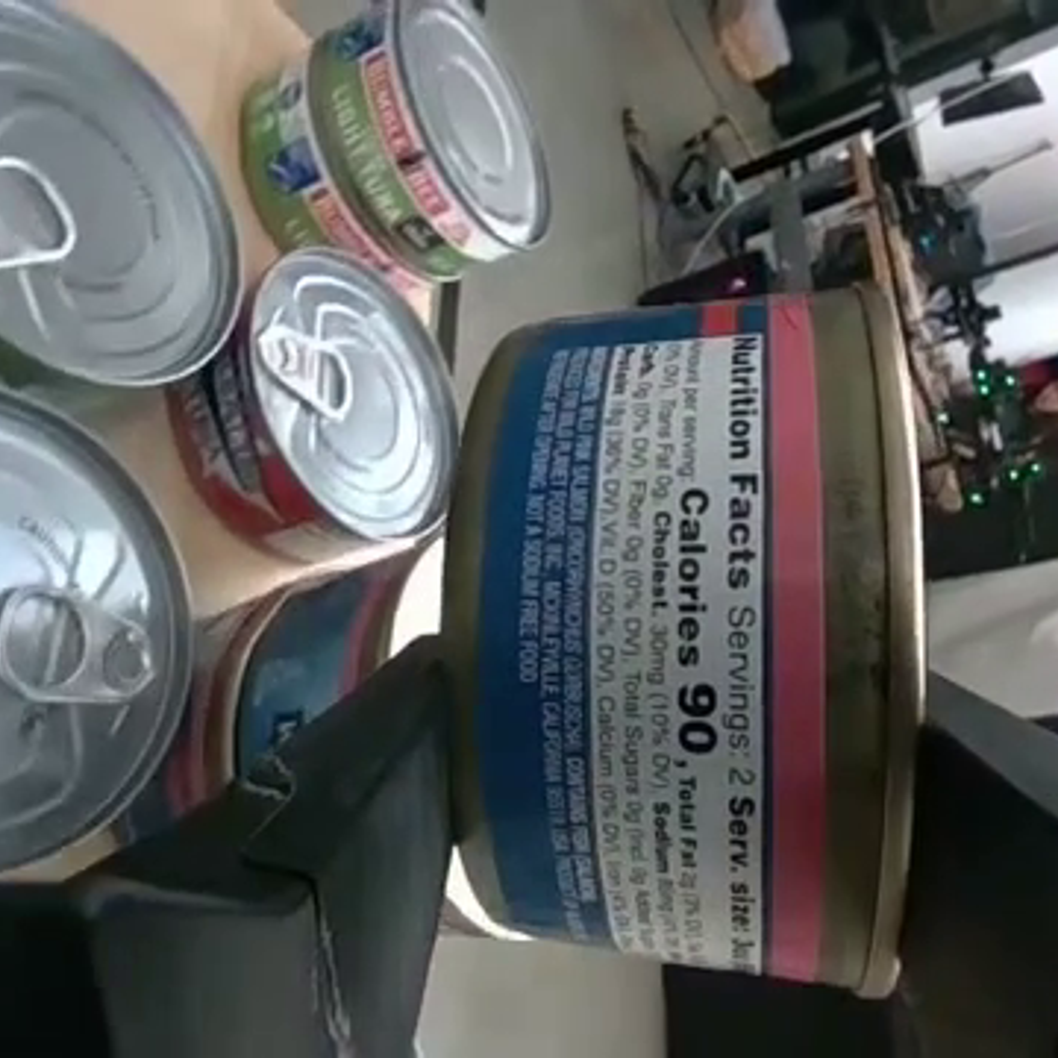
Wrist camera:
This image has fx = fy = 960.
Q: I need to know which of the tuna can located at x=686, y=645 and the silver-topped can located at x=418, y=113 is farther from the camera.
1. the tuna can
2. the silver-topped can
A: 2
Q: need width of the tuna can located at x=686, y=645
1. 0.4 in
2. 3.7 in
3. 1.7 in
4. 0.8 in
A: 3
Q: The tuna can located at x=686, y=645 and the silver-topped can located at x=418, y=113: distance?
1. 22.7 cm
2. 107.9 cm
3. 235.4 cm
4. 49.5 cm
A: 1
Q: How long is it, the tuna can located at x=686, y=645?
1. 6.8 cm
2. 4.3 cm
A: 1
